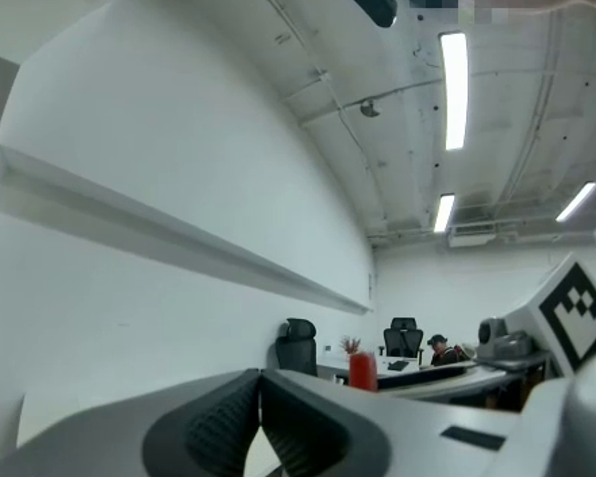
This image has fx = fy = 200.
What is the distance between the camera and the point at (331, 296) (metres)? Reply in plain English. -> Close to 2.44 m.
What is the distance between the camera and the point at (284, 327) (metres)? Reply in plain English. -> Close to 1.47 m.
What is the distance between the camera and the point at (170, 320) (metres)? Reply in plain English. -> Close to 0.71 m.
What is the distance between the camera and the point at (410, 102) (metres)? Reply in plain English. -> Close to 1.99 m.
What is the distance between the camera and the point at (156, 235) (metres)? Reply in plain English. -> Close to 0.74 m.
What is the distance between the camera and the point at (160, 152) (metres)? Reply in plain English. -> Close to 0.67 m.
Please report the distance between the lens and the point at (387, 364). Give it in metres. Reply in plain English. -> 1.71 m, roughly.
